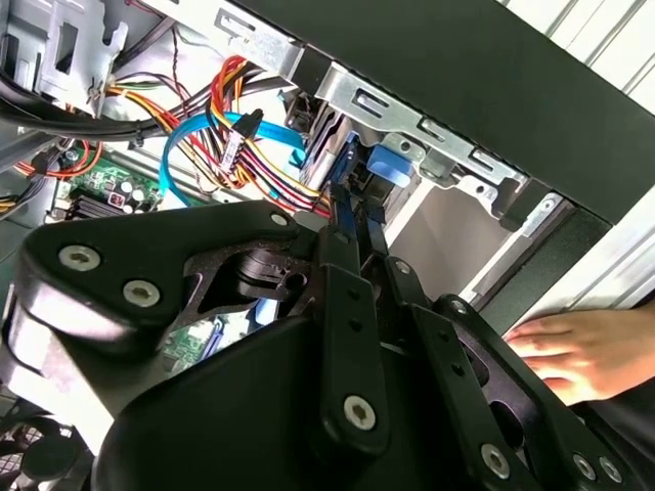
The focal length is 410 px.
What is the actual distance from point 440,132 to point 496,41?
32mm

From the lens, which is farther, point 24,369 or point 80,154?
point 80,154

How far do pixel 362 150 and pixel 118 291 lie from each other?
116 mm

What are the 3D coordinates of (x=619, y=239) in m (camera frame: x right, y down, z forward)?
(0.270, -0.003, 0.369)

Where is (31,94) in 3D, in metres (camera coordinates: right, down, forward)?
(-0.140, -0.071, 0.190)

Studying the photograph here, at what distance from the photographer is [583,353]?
0.385 metres

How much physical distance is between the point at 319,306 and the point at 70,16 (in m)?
0.228

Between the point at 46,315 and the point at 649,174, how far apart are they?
0.183m

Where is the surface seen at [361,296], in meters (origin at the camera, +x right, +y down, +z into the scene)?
(0.008, 0.012, 0.093)

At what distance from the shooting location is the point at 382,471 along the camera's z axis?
6.4 cm

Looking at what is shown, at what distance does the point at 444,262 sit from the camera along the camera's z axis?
23.4cm

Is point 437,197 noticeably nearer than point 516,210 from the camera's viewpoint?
No

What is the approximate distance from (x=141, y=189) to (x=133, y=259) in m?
0.262

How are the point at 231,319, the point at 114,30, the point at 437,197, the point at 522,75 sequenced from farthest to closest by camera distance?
the point at 231,319 > the point at 437,197 > the point at 114,30 > the point at 522,75

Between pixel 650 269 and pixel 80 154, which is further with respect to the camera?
pixel 650 269

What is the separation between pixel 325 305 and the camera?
0.280 feet

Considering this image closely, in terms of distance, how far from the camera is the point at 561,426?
0.087m

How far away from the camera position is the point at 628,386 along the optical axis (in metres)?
0.396

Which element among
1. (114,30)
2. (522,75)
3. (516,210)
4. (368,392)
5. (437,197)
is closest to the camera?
(368,392)

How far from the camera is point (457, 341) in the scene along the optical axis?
3.73 inches

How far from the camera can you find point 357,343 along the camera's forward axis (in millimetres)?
78

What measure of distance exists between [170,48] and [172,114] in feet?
0.243

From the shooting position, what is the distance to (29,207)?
12.93 inches
